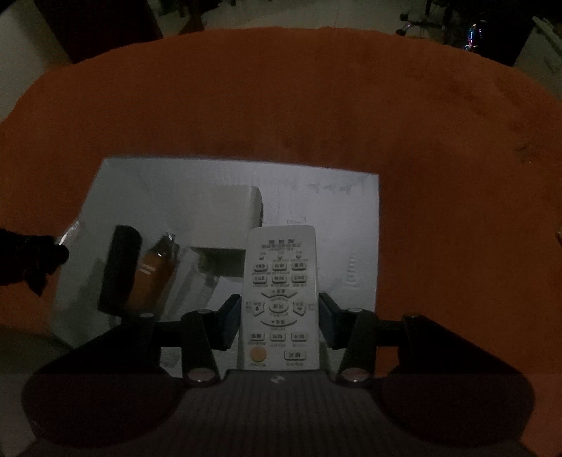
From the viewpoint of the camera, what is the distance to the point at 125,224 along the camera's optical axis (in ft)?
0.798

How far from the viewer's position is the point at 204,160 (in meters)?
0.261

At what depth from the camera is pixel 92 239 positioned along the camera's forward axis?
241mm

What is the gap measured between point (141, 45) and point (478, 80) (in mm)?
778

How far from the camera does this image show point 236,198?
211 millimetres

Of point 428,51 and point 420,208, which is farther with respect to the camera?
point 428,51

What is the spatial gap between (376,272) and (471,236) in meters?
0.139

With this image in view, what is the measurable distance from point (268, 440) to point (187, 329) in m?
0.057

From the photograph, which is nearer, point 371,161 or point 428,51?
point 371,161

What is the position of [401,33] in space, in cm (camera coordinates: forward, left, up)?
(105.2, -69.3, 120.3)

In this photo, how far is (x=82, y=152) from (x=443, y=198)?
1.849ft

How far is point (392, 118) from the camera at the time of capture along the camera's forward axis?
0.298m

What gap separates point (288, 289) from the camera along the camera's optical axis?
13.2cm

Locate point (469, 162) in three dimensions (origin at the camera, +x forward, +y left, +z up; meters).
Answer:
(0.266, -0.243, 0.101)

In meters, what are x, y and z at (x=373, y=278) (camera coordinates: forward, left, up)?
(0.207, -0.076, -0.032)

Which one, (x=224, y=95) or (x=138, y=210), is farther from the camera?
(x=224, y=95)

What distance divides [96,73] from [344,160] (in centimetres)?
69.1

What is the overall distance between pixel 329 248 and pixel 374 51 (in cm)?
38.7

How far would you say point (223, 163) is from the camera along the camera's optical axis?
0.257 meters

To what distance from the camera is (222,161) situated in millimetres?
258

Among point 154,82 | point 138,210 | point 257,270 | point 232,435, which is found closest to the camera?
point 232,435

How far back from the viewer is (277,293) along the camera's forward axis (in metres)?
0.132

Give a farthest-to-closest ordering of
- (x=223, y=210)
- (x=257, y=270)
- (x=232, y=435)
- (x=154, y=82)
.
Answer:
(x=154, y=82) > (x=223, y=210) > (x=257, y=270) > (x=232, y=435)
